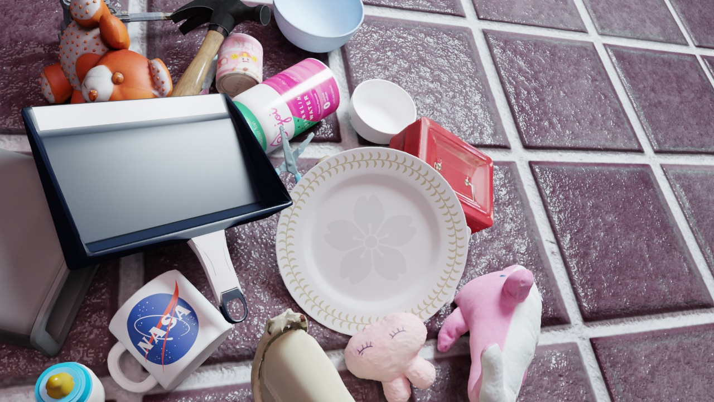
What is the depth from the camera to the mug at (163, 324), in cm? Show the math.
Edges: (201, 294), (114, 381)
Actual span parallel to the image plane ≈ 13.2 cm
Span in the image = √((201 − 114)² + (381 − 294)²) = 123 px
Focal length ≈ 510 px
Depth = focal length × actual span ÷ span in the image = 510 × 13.2 ÷ 123 = 54.7 cm
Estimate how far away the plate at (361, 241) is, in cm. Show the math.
Edges: (275, 238), (470, 238)
Actual span parallel to the image plane ≈ 24.7 cm
Span in the image = 470 − 275 = 195 px
Depth = focal length × actual span ÷ span in the image = 510 × 24.7 ÷ 195 = 64.6 cm
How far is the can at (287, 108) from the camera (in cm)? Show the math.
Edges: (249, 126), (333, 73)
Actual span parallel to the image plane ≈ 14.2 cm
Span in the image = √((333 − 249)² + (126 − 73)²) = 99 px
Depth = focal length × actual span ÷ span in the image = 510 × 14.2 ÷ 99 = 73.2 cm
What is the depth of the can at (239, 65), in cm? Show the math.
Edges: (232, 32), (232, 98)
Actual span parallel to the image plane ≈ 9.7 cm
Span in the image = 98 − 32 = 66 px
Depth = focal length × actual span ÷ span in the image = 510 × 9.7 ÷ 66 = 75.0 cm
